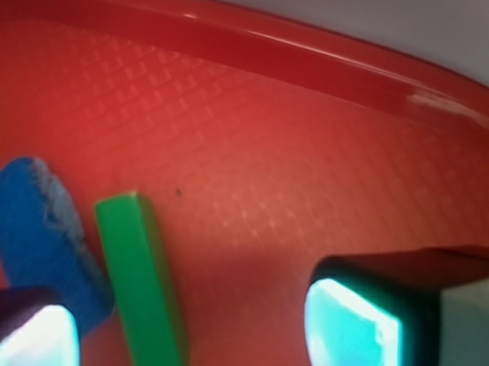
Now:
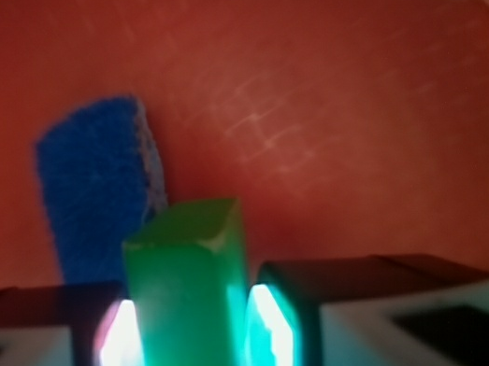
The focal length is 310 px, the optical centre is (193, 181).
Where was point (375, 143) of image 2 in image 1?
[380, 221]
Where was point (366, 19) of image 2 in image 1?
[370, 128]
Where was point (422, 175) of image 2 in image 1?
[417, 248]
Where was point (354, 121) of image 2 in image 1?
[363, 203]
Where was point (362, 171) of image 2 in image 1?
[370, 243]
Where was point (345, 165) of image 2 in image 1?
[357, 237]
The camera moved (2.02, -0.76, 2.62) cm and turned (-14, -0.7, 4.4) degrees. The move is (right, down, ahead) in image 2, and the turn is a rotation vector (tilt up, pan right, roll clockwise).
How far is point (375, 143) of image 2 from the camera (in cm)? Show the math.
Same point in image 1: (380, 221)
Lens distortion: too large to triangulate
Estimated depth ≈ 10.0 cm
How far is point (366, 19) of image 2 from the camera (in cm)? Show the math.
Same point in image 1: (370, 128)
Lens distortion: too large to triangulate
Estimated depth ≈ 9.5 cm
